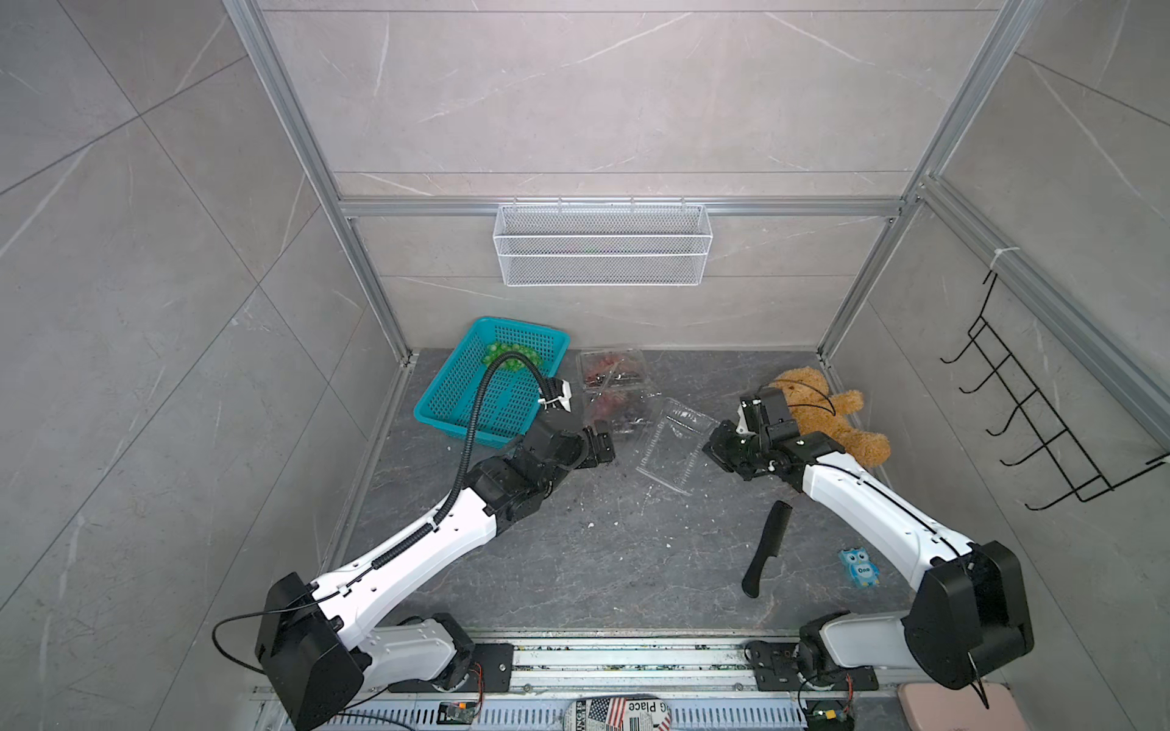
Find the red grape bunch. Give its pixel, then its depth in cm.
(616, 372), 108.4 cm
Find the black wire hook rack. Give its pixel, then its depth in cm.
(1057, 433), 63.2 cm
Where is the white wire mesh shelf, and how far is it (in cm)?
(631, 233), 93.8 cm
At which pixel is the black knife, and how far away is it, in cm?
(750, 584), 84.0 cm
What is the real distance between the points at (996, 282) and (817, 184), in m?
0.37
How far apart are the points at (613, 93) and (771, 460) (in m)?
0.68
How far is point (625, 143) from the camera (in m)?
0.85
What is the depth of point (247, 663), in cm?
44.2
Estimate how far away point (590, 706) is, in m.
0.69
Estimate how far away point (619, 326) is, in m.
1.20
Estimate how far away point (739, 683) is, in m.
0.74
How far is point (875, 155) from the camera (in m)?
0.89
